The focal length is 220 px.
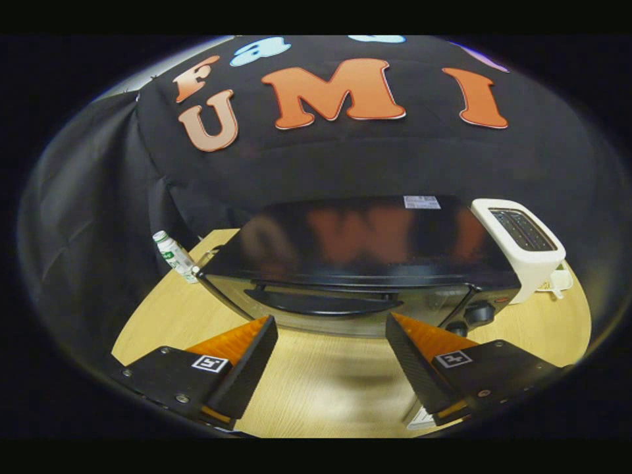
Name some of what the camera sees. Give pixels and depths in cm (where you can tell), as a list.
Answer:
- curved handle [324, 303]: 18.9 cm
- knobs [479, 315]: 14.6 cm
- small bottle [173, 255]: 48.4 cm
- white toaster [521, 240]
- small pale sticker [421, 203]
- oven [357, 263]: 20.4 cm

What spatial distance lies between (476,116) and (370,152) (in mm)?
355

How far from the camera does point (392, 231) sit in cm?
24.5

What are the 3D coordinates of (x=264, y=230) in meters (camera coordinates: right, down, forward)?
(-0.078, -0.012, 0.318)

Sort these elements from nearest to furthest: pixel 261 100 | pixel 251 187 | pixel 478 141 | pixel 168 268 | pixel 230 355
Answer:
pixel 230 355 → pixel 478 141 → pixel 261 100 → pixel 251 187 → pixel 168 268

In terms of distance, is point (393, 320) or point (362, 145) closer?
point (393, 320)

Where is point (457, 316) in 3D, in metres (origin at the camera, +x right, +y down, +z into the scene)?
(0.146, 0.093, 0.174)

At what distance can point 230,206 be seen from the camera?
87.8cm

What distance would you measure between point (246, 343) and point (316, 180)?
646mm

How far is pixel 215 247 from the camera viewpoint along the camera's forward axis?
711 mm

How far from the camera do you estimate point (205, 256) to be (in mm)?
641

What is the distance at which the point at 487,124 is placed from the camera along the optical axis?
0.370 m

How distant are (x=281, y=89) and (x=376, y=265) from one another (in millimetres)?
642

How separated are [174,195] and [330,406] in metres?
1.142

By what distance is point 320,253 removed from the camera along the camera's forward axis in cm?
23.3

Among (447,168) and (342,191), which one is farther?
(342,191)

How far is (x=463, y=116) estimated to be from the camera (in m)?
0.394

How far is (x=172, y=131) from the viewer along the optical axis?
2.234ft
